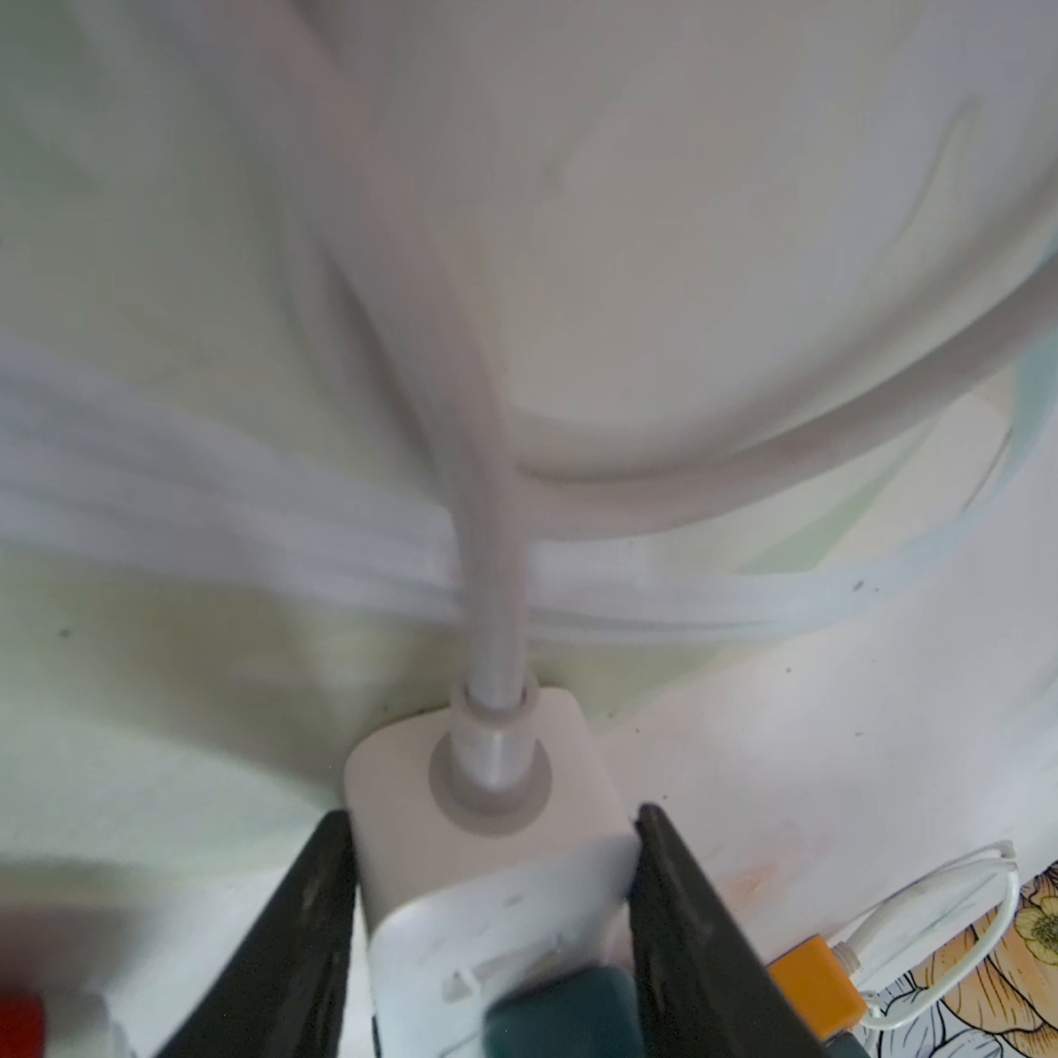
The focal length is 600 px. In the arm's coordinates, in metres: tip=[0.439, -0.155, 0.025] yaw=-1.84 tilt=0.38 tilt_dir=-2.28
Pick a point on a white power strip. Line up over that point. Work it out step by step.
White power strip: at (492, 905)
Going straight down, the gripper lands at: (496, 845)
Offset right in the picture ≈ -0.004 m
Offset up in the picture ≈ 0.005 m (measured in the arm's xy plane; from this camera angle, the point appears below the landing spot)
Picture right, in the arm's axes = (cos(yaw), sin(yaw)) = (cos(-1.84), sin(-1.84)) = (-0.266, -0.964)
Picture up, in the arm's axes = (-sin(yaw), cos(yaw)) = (0.964, -0.266)
Move = offset right · picture right + offset up · picture up = -0.004 · (-0.266, -0.964) + 0.005 · (0.964, -0.266) = (0.006, 0.003) m
Target = tip + move = (0.439, -0.155) + (0.006, 0.003) = (0.445, -0.152) m
Length of the move = √(0.006² + 0.003²) = 0.007 m
Lined up to begin with (within 0.02 m)? 0.007 < 0.02, so yes
